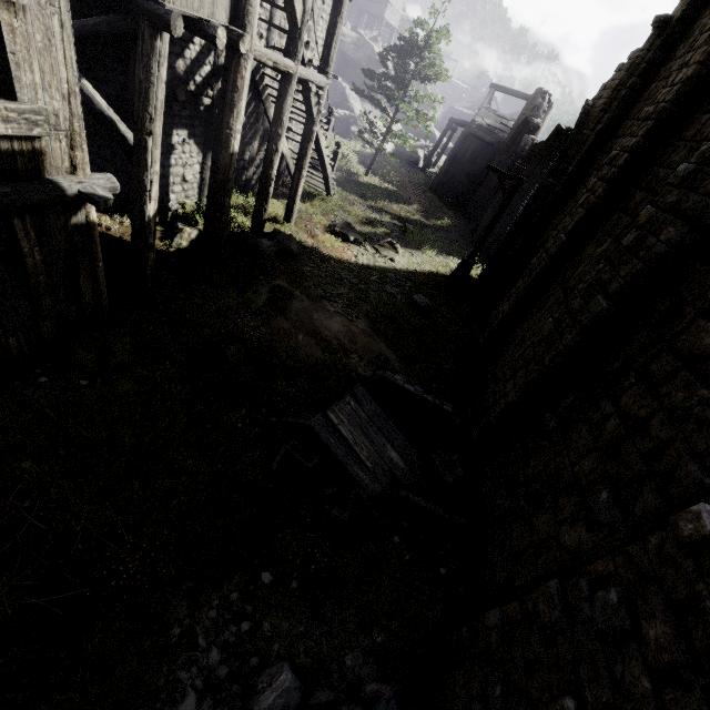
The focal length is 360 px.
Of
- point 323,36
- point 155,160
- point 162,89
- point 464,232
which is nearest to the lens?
point 162,89

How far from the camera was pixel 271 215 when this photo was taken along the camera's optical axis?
13812mm

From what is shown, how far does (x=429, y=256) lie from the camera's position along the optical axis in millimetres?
17500

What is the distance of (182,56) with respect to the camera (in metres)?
8.59

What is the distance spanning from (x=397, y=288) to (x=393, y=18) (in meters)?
43.5

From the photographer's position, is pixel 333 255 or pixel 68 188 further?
pixel 333 255

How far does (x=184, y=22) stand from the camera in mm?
6164

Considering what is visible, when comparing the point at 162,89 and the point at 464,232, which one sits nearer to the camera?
the point at 162,89

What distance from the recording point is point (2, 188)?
423 centimetres

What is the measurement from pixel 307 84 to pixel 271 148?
7.23 ft

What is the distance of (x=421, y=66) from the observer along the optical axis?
20.3 m

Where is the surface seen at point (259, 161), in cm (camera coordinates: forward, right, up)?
(1374, -371, 749)

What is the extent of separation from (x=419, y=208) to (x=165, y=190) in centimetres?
1666

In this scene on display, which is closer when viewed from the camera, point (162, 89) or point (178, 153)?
point (162, 89)

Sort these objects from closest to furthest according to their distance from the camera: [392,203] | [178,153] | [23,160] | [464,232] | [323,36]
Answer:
[23,160]
[178,153]
[323,36]
[392,203]
[464,232]

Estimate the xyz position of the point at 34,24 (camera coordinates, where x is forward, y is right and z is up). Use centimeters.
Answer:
(386, -348, 359)

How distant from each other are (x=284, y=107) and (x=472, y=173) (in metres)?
22.1

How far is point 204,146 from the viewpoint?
10688 millimetres

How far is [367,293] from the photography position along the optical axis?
498 inches

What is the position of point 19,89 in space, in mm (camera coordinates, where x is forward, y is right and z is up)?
(3955, -3739, 2960)

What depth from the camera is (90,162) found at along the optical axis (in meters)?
9.34

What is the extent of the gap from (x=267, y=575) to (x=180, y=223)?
31.4ft

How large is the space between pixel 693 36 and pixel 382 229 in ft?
37.2
